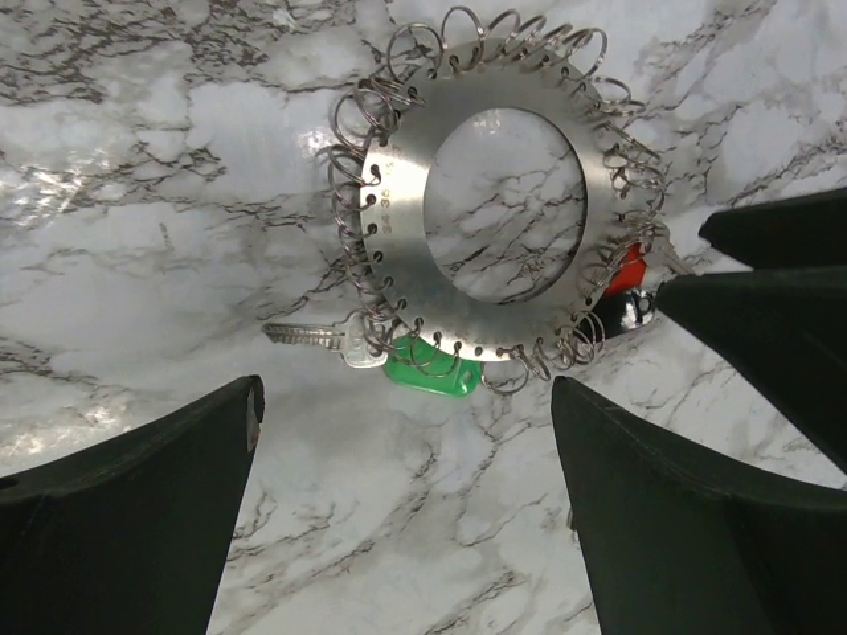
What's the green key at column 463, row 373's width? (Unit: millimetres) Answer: 19 millimetres, roughly.
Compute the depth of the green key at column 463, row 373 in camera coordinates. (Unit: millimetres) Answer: Depth: 243 millimetres.
